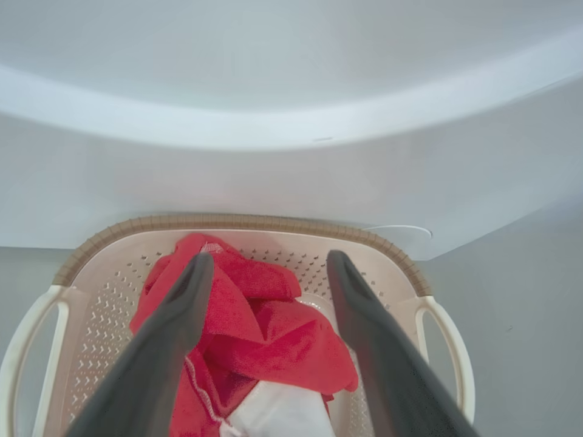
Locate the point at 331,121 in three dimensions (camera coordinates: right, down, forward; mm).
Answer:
(24, -57, 180)

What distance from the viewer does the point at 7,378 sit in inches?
6.36

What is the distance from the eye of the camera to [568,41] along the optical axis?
135mm

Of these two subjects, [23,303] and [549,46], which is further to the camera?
[23,303]

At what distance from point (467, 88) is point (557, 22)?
0.136 ft

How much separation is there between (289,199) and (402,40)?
0.450ft

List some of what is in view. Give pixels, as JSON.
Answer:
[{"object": "washing machine", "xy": [270, 176]}, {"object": "red-and-white clothes", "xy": [251, 328]}, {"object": "basket", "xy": [245, 222]}]

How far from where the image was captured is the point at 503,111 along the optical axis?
159mm

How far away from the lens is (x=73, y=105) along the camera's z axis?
6.86 inches

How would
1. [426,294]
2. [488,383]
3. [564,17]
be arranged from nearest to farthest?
[564,17] → [426,294] → [488,383]

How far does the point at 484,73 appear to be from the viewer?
0.503ft

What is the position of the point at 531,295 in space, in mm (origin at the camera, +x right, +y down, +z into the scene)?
(406, 131, 505)

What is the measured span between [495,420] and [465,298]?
6.67 inches

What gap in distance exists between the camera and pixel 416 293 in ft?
0.811

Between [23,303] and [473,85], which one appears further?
[23,303]

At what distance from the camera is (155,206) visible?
0.811ft

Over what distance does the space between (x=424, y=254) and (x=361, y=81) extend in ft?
0.909

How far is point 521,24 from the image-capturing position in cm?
13.3
